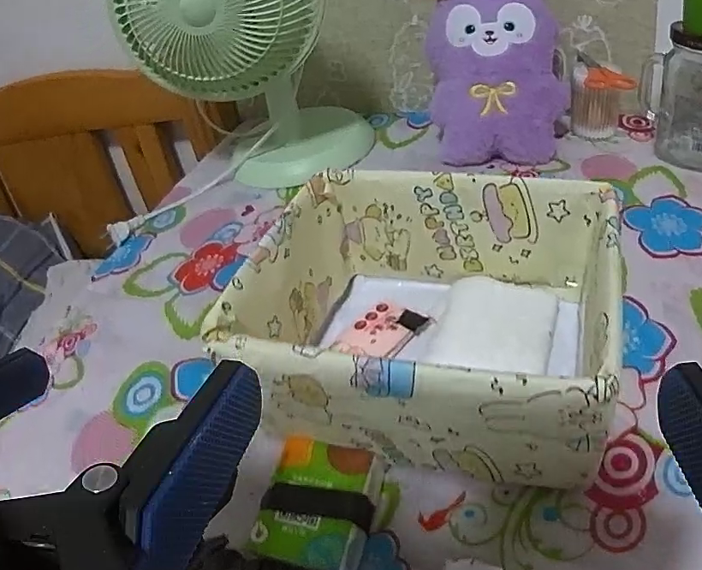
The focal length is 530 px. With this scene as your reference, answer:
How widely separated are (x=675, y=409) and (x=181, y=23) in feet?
1.49

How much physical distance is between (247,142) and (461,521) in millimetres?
502

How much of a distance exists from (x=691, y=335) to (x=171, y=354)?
37.2cm

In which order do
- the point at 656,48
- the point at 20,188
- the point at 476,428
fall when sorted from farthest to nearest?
the point at 20,188
the point at 656,48
the point at 476,428

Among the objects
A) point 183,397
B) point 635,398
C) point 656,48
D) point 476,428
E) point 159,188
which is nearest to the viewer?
point 476,428

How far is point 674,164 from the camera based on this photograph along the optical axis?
1.450 ft

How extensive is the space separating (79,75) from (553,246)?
77.5cm

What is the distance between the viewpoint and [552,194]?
294mm

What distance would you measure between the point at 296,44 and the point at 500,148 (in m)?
0.22

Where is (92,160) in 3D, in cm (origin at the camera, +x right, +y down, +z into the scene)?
(-47.3, -20.3, 84.9)

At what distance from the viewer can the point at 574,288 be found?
32.6 cm

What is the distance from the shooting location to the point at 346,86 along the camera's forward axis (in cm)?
64.9

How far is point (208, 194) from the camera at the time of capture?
57.1 cm

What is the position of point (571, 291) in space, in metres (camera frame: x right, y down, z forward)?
(0.145, 0.006, 0.327)

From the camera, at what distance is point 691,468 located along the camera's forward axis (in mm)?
85

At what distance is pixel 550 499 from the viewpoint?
0.25 metres

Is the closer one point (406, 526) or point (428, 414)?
point (428, 414)

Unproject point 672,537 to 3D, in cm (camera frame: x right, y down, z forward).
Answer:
(15.2, 13.4, 20.8)

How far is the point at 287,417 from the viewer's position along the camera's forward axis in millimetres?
269

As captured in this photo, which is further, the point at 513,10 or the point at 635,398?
the point at 513,10

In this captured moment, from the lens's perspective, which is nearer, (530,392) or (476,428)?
(530,392)

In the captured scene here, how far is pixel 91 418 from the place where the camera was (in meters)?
0.36

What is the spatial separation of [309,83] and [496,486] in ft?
1.85
